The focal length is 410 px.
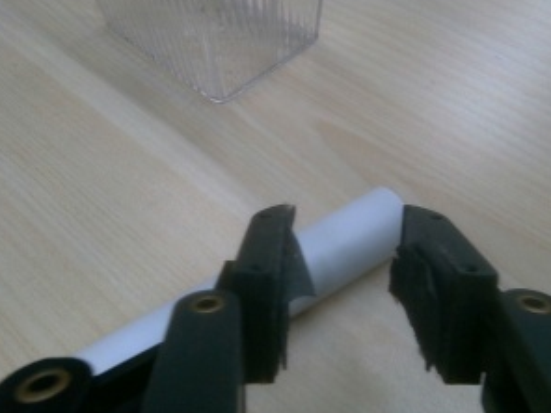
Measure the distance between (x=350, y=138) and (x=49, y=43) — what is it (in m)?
0.176

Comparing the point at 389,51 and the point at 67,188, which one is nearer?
the point at 67,188

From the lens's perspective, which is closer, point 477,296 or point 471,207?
point 477,296

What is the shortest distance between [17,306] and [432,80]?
0.217m

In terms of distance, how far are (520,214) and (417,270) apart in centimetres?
11.7

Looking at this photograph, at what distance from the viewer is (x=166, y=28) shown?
0.192m

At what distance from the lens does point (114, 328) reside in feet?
0.489

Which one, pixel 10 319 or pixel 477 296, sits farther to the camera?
pixel 10 319

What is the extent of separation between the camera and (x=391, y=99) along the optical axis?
0.208 meters

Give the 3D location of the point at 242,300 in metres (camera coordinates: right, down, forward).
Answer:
(-0.006, 0.017, 0.073)

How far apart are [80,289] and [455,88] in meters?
0.202

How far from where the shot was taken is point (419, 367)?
0.138m

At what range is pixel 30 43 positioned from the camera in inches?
9.24

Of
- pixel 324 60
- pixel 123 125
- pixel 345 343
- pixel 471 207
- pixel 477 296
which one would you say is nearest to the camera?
pixel 477 296

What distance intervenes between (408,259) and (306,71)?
15.7 cm

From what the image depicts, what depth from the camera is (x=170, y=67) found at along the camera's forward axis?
0.216 meters

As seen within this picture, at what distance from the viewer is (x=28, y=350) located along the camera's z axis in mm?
146

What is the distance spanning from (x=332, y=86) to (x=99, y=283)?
0.145m

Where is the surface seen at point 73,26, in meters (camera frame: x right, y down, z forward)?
(-0.115, -0.103, 0.242)

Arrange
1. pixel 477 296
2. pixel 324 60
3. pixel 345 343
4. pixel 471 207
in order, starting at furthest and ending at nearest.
1. pixel 324 60
2. pixel 471 207
3. pixel 345 343
4. pixel 477 296

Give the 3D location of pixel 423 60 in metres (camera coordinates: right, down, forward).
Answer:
(0.084, -0.083, 0.224)

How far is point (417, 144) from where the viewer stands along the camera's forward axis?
0.191 m

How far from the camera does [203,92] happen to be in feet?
0.682
